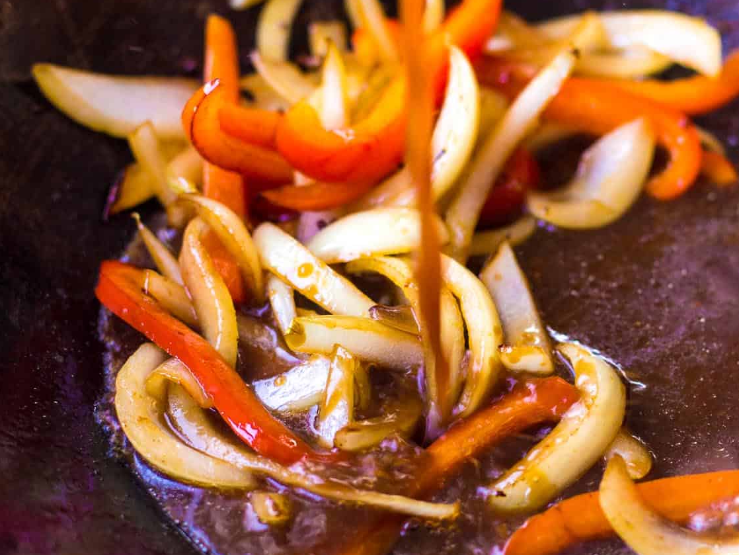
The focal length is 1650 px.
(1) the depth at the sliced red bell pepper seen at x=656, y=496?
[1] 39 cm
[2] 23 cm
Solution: [1]
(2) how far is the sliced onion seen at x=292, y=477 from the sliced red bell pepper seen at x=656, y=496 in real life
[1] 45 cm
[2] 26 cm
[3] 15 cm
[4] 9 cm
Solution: [4]
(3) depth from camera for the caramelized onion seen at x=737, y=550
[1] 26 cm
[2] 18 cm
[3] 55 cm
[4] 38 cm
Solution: [4]
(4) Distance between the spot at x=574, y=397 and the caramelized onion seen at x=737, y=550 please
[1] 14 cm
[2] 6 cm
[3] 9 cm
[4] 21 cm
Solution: [2]
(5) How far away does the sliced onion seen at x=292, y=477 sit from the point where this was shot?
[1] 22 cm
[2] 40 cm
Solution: [2]
